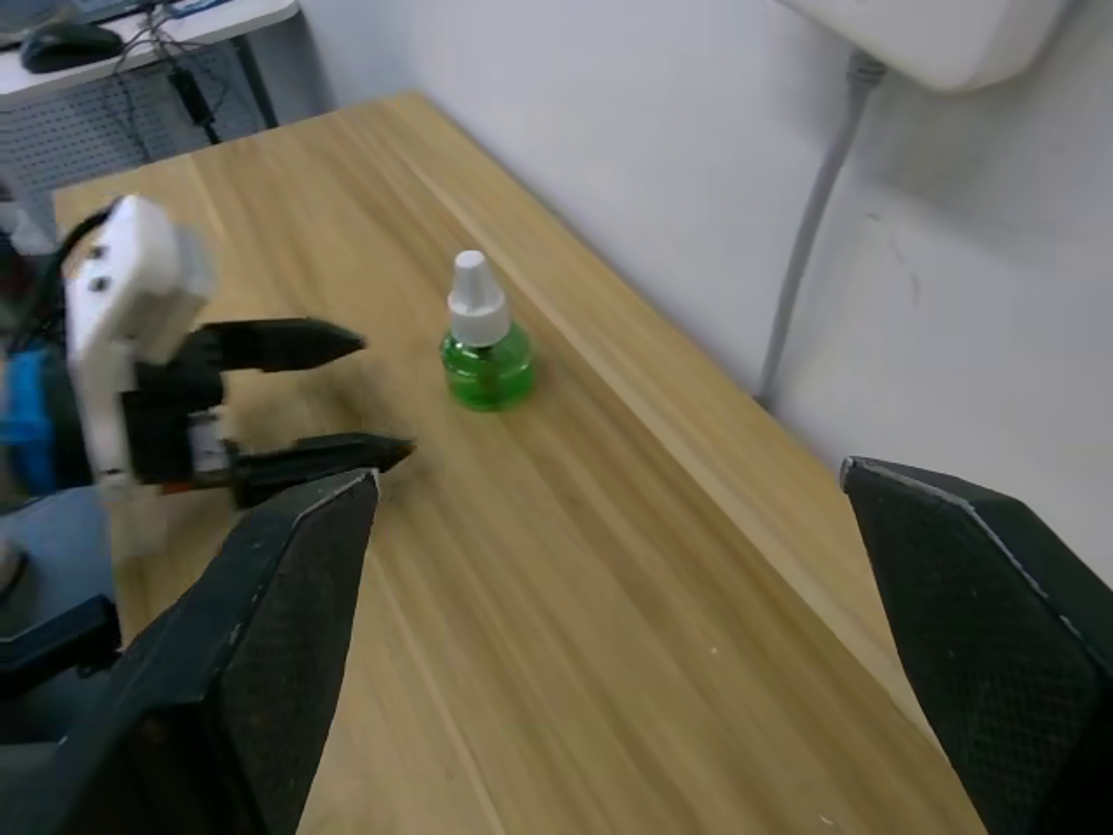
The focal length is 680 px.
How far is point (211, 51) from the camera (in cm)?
93.4
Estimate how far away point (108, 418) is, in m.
0.234
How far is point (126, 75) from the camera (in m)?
0.917
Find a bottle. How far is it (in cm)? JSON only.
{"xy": [484, 348], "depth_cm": 31.9}
